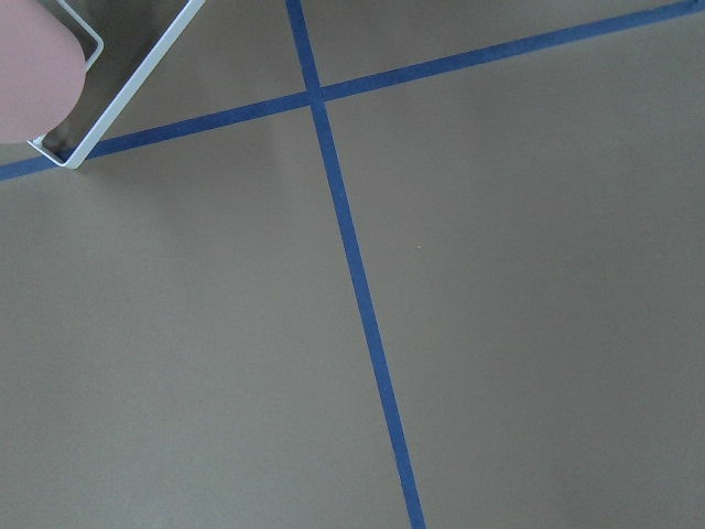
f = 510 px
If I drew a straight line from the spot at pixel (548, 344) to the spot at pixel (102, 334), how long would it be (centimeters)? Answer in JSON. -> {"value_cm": 31.1}
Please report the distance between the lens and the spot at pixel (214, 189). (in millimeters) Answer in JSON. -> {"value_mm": 350}
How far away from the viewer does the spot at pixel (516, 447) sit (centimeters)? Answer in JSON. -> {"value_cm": 36.4}
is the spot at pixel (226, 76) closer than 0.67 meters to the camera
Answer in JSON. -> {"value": true}
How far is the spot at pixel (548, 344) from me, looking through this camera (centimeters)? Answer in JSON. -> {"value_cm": 36.0}
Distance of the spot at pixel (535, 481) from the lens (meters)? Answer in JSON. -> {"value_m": 0.366}
